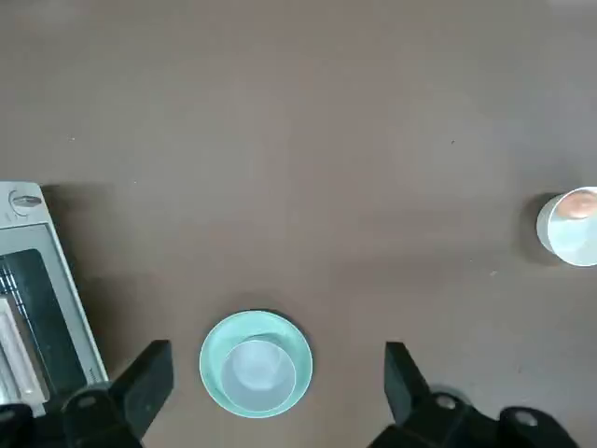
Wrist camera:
**Question:** distance from camera to the spot at 403,428, in m? Tell me briefly.
**Answer:** Roughly 0.079m from the viewpoint.

**Question:** whats closer to the camera the spot at 520,428 or the spot at 262,346
Tell me briefly.
**Answer:** It's the spot at 520,428.

**Question:** Checking: how far is the spot at 87,312 from my camera right now, in m? Tell me briefly.
**Answer:** Roughly 0.605m from the viewpoint.

**Question:** Estimate, in the real 3D scene, the distance from the spot at 570,373 to the spot at 231,44. (in m) Tell me briefly.
**Answer:** My estimate is 0.778m.

**Question:** please estimate depth for the spot at 133,41
(in m) Tell me briefly.
**Answer:** I'd estimate 0.560m.

**Question:** Measure the spot at 133,41 to the spot at 262,346, straight line. (in m) Tell me briefly.
**Answer:** Just about 0.528m.

**Question:** distance the spot at 87,312 and the spot at 403,428
(in m) Tell me briefly.
**Answer:** I get 0.656m.

**Question:** So how far away from us is the spot at 231,44 in this picture, in m? Tell me briefly.
**Answer:** Approximately 0.559m.

